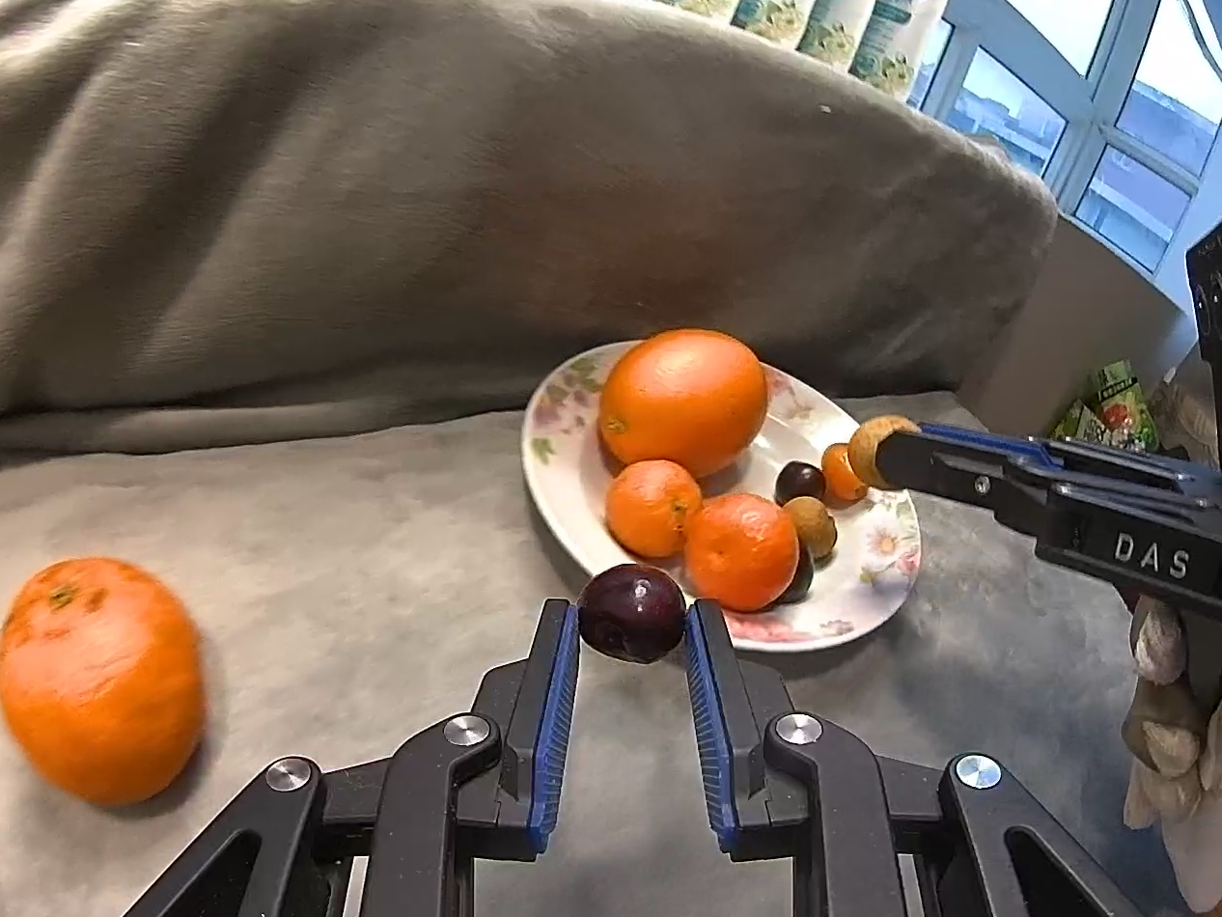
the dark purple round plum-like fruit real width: 22mm.
